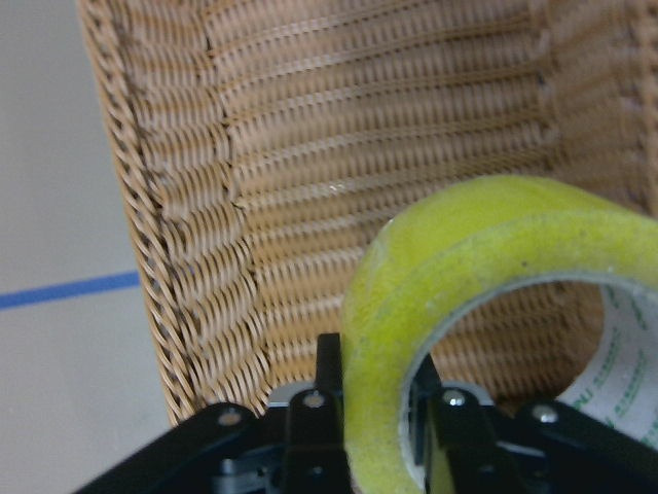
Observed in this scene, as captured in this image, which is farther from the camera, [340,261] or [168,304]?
[340,261]

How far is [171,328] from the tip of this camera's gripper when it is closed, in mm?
111

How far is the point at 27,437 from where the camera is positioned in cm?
32.5

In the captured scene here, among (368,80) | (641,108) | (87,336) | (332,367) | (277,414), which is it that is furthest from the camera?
(87,336)

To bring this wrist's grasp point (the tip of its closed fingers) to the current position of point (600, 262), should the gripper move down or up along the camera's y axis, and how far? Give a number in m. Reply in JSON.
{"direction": "up", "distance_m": 0.034}

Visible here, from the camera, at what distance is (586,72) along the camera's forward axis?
22.1cm

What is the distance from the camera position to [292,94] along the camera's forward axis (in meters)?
0.26

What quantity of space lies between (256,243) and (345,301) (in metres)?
0.13

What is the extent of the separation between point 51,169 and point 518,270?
287 mm

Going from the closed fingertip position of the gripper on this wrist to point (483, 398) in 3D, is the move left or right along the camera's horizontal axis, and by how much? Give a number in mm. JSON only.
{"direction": "right", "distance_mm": 23}

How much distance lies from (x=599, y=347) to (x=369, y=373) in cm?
11.0

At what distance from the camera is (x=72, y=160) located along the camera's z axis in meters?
0.29

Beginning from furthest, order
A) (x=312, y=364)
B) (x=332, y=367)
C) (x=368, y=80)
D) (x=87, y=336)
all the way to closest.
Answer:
(x=87, y=336)
(x=312, y=364)
(x=368, y=80)
(x=332, y=367)

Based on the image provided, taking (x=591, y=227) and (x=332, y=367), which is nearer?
(x=591, y=227)

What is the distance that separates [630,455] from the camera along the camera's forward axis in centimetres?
9.1

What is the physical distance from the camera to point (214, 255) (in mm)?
252

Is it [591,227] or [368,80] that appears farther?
[368,80]

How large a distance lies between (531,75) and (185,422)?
9.08 inches

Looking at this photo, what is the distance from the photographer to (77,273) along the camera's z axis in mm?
302

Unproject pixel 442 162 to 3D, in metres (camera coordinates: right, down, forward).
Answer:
(0.056, -0.044, 0.257)

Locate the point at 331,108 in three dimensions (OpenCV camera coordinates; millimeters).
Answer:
(-3, -73, 256)

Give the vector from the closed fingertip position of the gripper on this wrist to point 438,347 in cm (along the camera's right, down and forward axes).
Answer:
(4.6, 2.0, 11.5)

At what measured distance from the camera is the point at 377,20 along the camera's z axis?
249 mm

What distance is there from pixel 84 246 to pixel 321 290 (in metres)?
0.15

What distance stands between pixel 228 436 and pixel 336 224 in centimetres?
17.6

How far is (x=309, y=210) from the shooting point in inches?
10.51

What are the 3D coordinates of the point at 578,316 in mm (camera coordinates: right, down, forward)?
(127, 38, 254)
